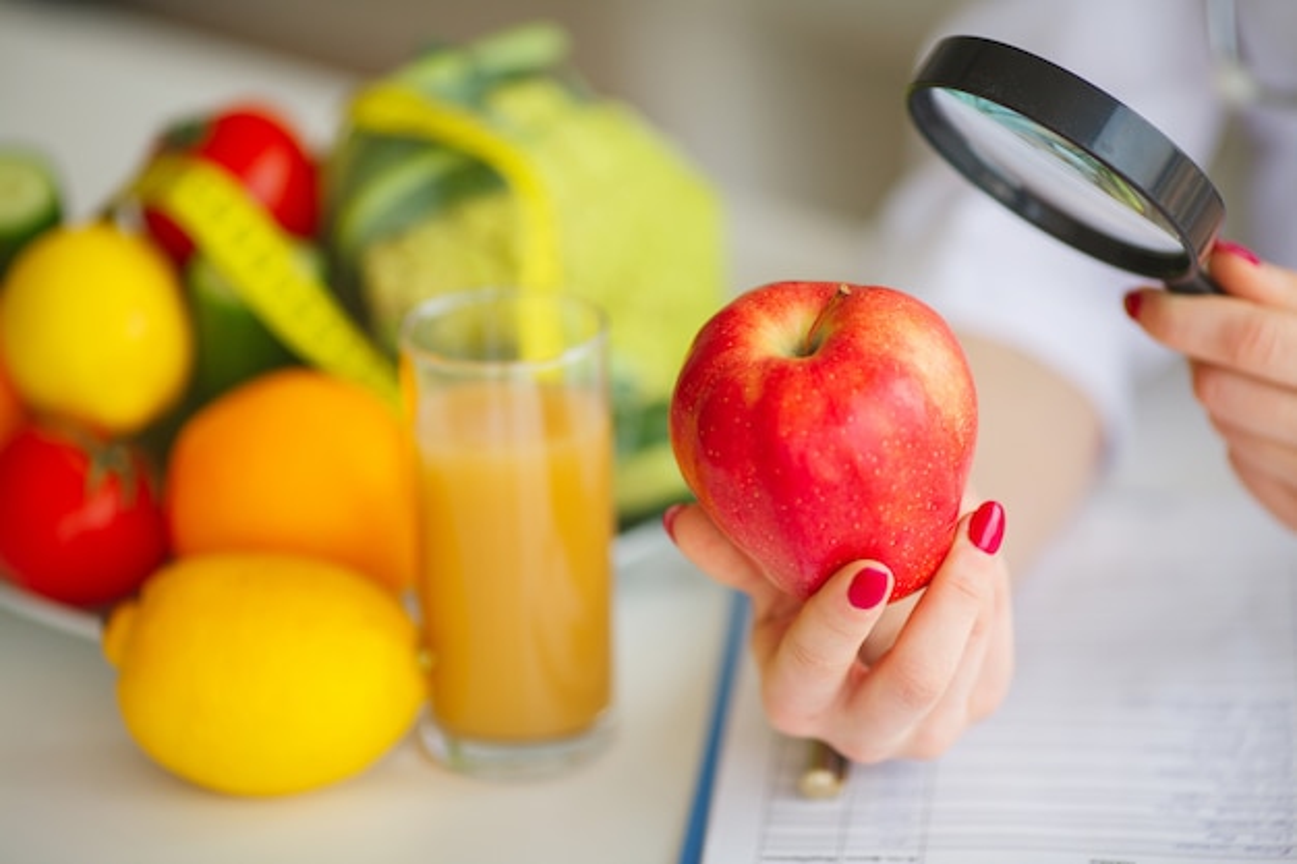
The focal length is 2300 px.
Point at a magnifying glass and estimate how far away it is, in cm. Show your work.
Location: (1068, 160)
Edges: (923, 65), (1217, 289)
Span in pixels = √((1217 - 923)² + (289 - 65)²) = 370 px
True span ≈ 9.1 cm
Distance = focal length · true span / span in pixels = 2300 · 9.1 / 370 = 56.6 cm
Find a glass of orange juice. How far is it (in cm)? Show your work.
Location: (512, 525)
Edges: (504, 293), (521, 773)
Span in pixels = √((521 - 504)² + (773 - 293)²) = 480 px
True span ≈ 13.9 cm
Distance = focal length · true span / span in pixels = 2300 · 13.9 / 480 = 66.6 cm
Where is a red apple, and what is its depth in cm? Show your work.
Location: (829, 432)
Edges: (726, 307), (937, 564)
Span in pixels = √((937 - 726)² + (564 - 307)²) = 333 px
True span ≈ 7.9 cm
Distance = focal length · true span / span in pixels = 2300 · 7.9 / 333 = 54.6 cm
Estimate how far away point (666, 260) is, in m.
0.82
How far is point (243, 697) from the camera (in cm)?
63.3
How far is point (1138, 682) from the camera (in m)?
0.69
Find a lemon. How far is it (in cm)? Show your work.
Location: (266, 670)
Edges: (108, 657), (423, 686)
Span in pixels = √((423 - 108)² + (686 - 657)²) = 316 px
True span ≈ 8.8 cm
Distance = focal length · true span / span in pixels = 2300 · 8.8 / 316 = 64.1 cm
